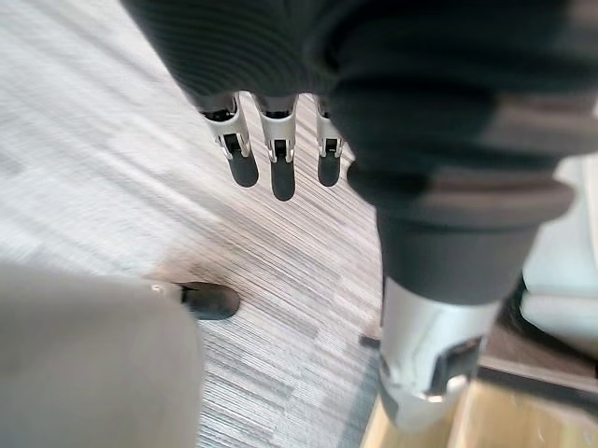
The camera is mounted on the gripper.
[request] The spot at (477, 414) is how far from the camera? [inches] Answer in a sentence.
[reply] The spot at (477, 414) lies at roughly 14.9 in from the camera.
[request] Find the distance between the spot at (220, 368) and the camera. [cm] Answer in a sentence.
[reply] The spot at (220, 368) is at a depth of 52.5 cm.
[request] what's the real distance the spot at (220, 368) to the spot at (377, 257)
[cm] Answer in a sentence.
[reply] From the spot at (220, 368) to the spot at (377, 257) it is 42.2 cm.
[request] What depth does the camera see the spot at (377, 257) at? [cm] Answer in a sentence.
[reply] The estimated depth of the spot at (377, 257) from the camera is 69.6 cm.
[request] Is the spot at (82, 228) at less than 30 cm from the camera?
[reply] no
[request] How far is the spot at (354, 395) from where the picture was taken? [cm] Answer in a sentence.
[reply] In camera coordinates, the spot at (354, 395) has a depth of 60.7 cm.
